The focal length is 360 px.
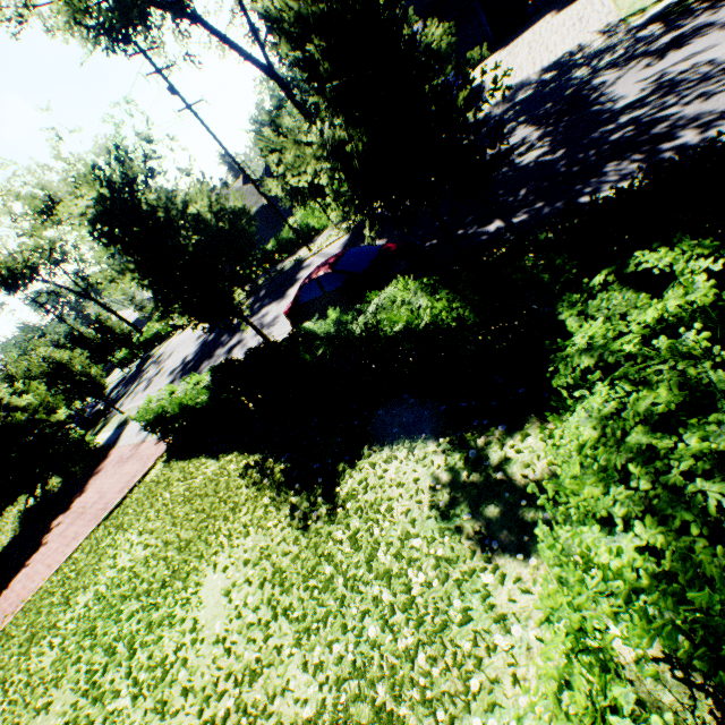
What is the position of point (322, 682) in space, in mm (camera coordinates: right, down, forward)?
(-397, 3159, 3578)

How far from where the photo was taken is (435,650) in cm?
323

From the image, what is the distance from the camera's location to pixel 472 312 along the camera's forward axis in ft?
15.2

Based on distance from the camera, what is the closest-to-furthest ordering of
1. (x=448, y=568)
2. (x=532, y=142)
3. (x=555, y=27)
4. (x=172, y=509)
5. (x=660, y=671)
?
(x=660, y=671) < (x=448, y=568) < (x=172, y=509) < (x=532, y=142) < (x=555, y=27)

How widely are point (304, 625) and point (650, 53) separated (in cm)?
1619

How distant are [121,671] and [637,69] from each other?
1796 centimetres

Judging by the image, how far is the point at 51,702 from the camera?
578 cm

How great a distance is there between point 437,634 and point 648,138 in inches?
390

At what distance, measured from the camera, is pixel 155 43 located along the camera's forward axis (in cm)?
1711

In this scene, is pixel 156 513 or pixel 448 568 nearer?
pixel 448 568

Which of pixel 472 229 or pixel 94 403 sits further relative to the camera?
pixel 94 403

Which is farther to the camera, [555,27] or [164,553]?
[555,27]

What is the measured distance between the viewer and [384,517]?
4.72m

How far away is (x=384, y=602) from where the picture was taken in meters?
3.83

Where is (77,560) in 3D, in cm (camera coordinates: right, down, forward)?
(-805, 559, 1024)

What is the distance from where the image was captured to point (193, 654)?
16.1 ft

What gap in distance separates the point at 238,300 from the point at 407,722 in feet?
36.9

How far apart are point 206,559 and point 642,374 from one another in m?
6.96

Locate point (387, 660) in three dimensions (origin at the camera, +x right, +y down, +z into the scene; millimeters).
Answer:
(236, 2758, 3350)

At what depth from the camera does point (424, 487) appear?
4.77 m

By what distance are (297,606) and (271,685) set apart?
743 millimetres

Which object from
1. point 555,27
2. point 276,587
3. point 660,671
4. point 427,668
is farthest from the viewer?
point 555,27

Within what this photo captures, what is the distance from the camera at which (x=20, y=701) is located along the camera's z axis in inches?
248
